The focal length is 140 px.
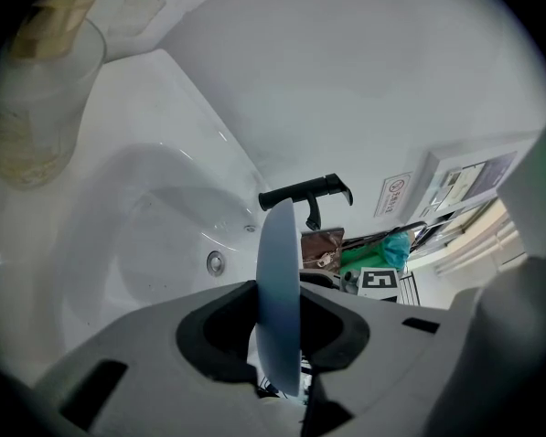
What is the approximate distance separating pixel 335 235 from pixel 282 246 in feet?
2.016

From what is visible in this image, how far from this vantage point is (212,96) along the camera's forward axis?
0.635ft

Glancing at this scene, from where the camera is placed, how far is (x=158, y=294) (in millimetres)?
162

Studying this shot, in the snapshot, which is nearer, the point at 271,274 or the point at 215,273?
the point at 271,274

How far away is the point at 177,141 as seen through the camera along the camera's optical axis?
5.53 inches

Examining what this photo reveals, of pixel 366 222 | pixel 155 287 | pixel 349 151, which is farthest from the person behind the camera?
pixel 366 222

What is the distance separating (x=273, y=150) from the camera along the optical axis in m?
0.312

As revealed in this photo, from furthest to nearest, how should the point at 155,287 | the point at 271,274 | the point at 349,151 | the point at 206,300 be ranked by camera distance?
the point at 349,151, the point at 155,287, the point at 271,274, the point at 206,300

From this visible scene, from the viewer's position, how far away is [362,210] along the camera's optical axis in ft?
1.736

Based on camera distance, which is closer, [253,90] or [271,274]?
[271,274]

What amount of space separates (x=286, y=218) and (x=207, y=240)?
255mm

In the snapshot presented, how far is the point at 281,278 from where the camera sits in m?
0.092

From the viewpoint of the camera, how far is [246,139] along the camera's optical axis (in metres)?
0.284

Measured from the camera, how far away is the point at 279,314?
0.084 meters

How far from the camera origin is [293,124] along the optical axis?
26.0 cm

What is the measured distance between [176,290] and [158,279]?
0.128 ft

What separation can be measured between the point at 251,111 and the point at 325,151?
7.76 inches

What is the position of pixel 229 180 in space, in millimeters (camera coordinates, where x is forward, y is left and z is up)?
(231, 77, 67)

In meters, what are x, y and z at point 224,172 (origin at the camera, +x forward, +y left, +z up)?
(0.222, 0.083, 0.079)

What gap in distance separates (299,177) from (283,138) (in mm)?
129

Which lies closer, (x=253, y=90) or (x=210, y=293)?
(x=210, y=293)

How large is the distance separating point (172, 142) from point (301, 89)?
0.781 ft

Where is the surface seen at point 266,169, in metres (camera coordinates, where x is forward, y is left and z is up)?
(0.358, 0.017, 0.132)
